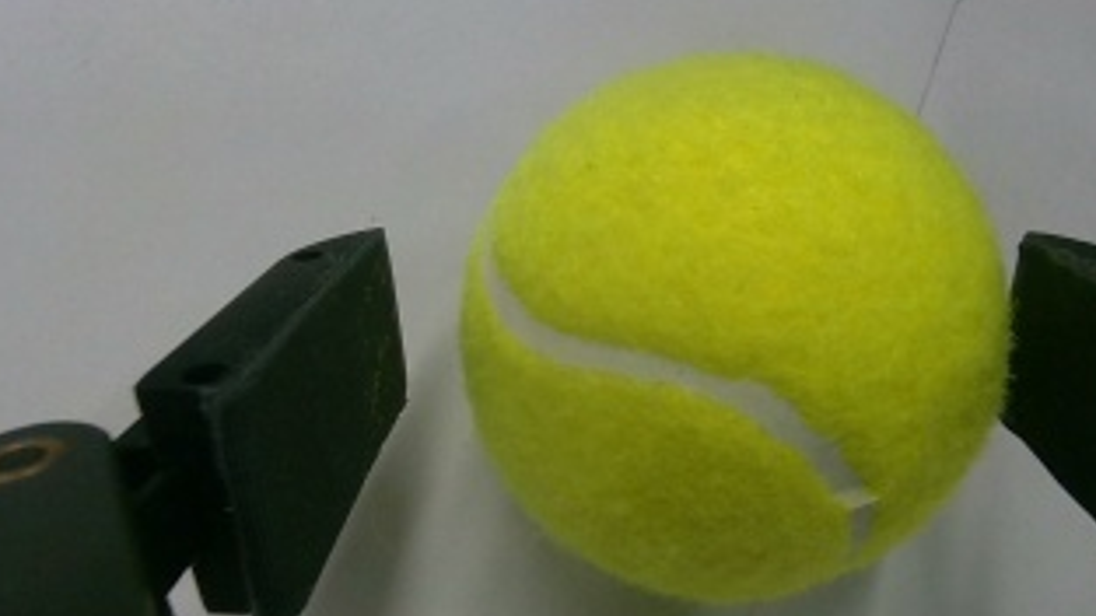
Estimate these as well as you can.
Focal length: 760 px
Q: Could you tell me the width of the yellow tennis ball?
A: 56 mm
